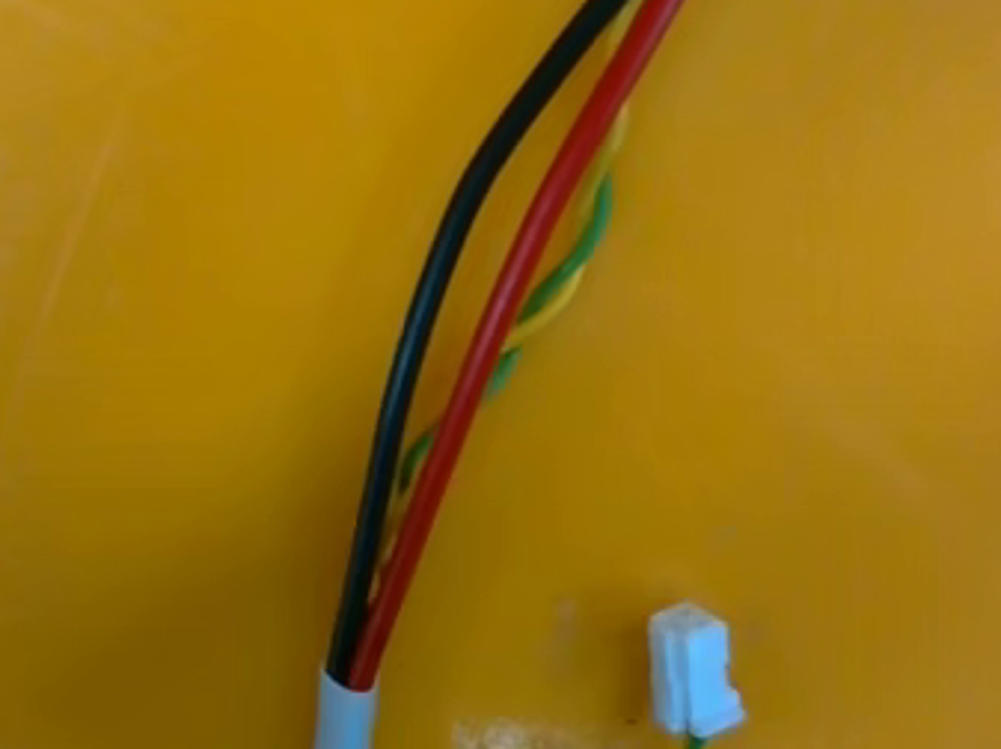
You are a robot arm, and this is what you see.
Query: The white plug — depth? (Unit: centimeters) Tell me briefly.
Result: Looks like 8.6 centimetres.
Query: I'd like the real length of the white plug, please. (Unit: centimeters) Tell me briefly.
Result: Probably 1.0 centimetres.
